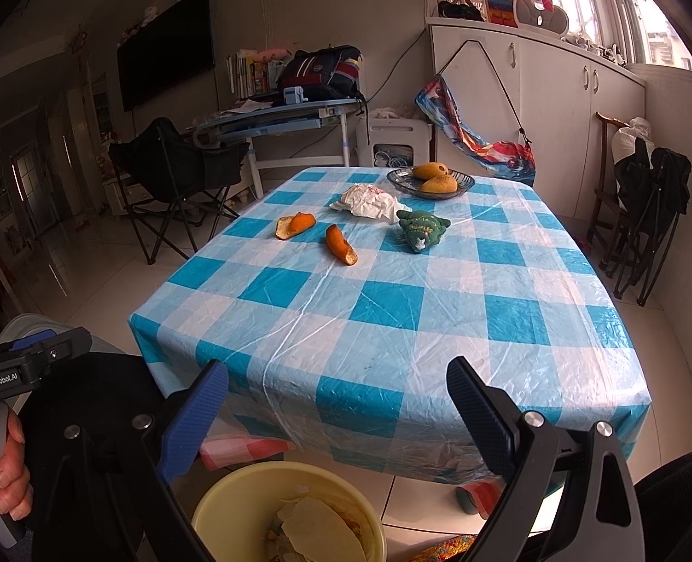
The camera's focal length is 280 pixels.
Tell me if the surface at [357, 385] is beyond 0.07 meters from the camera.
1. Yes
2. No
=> 1
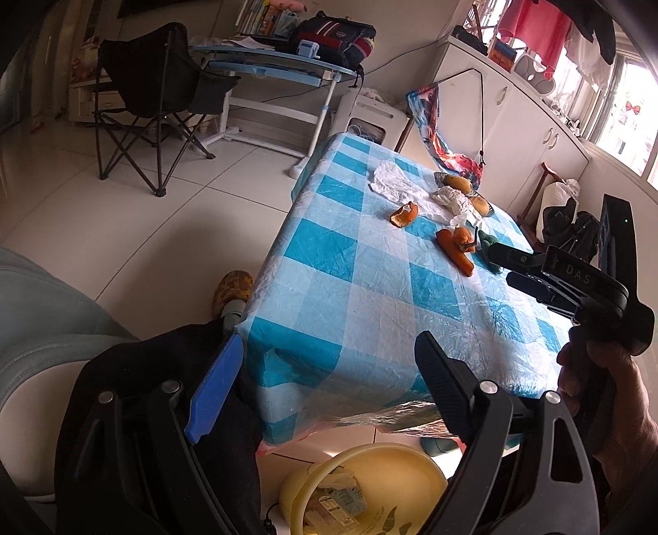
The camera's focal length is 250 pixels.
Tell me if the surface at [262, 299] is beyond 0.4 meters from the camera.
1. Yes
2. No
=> 2
